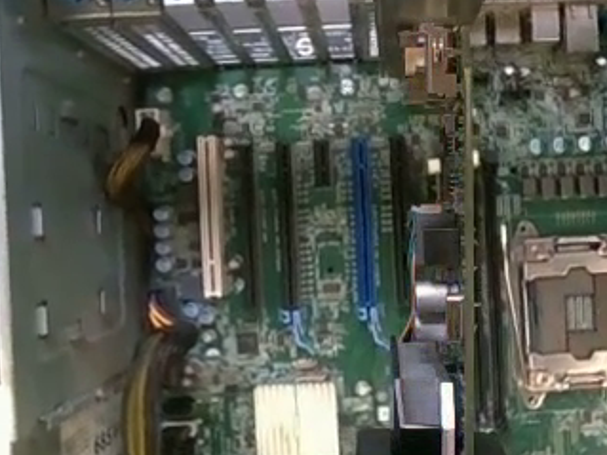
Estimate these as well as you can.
[request] Please report the distance between the lens and point (288, 421). A rough figure will do. Reply in plain English.
[reply] Somewhere near 41cm.
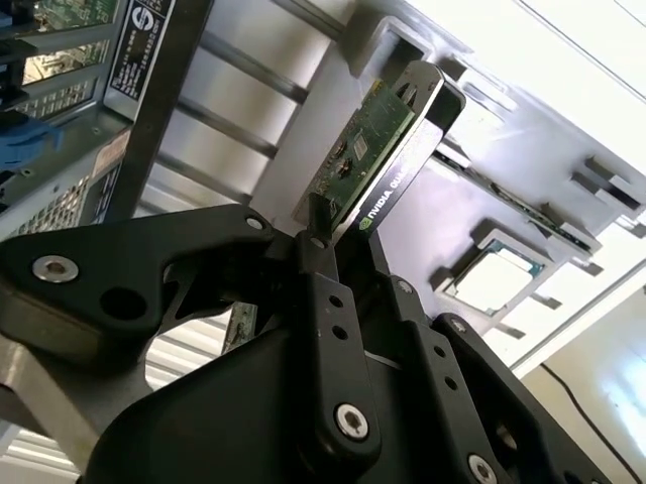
[request] Please report the distance between the lens and point (373, 141). A rough figure will do. Reply in plain English.
[reply] Somewhere near 14cm.
